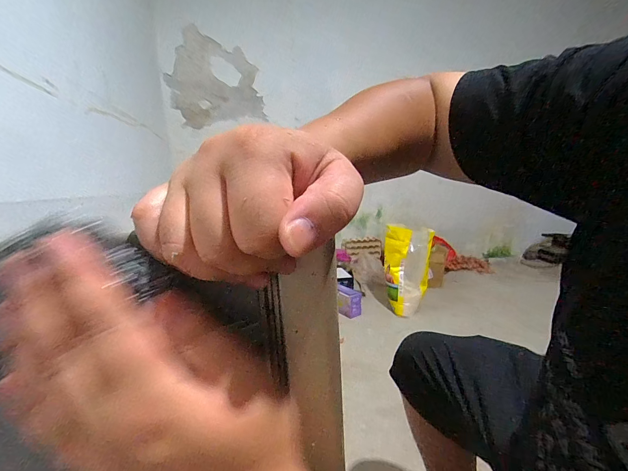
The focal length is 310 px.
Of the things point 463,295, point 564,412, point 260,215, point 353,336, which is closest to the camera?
point 260,215

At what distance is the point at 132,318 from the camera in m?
0.15

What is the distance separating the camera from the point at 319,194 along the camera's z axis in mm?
134

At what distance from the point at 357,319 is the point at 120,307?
1733 mm

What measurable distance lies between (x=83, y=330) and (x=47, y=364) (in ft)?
0.07

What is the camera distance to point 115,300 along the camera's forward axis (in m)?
0.15

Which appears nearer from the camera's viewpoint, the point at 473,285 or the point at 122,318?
the point at 122,318

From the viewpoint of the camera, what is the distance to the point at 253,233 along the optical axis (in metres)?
0.13

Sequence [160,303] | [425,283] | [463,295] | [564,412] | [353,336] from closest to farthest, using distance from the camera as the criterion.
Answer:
1. [160,303]
2. [564,412]
3. [353,336]
4. [425,283]
5. [463,295]

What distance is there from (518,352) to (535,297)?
1854 mm

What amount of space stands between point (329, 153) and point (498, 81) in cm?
21.8

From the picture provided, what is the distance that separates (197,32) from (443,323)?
93.52 inches

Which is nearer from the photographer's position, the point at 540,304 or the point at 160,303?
the point at 160,303

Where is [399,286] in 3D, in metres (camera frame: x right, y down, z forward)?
(0.504, 0.300, 1.844)

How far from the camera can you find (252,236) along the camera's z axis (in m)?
0.13

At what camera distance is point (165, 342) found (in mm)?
147

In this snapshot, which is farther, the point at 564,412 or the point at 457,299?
the point at 457,299

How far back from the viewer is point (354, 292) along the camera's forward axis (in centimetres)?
184.2

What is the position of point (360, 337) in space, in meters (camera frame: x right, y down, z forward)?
(0.241, 0.522, 1.605)

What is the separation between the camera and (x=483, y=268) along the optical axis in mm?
2586

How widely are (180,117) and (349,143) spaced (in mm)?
2237

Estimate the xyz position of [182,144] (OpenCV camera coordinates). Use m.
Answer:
(-0.904, -0.625, 2.153)

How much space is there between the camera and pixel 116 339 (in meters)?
0.14
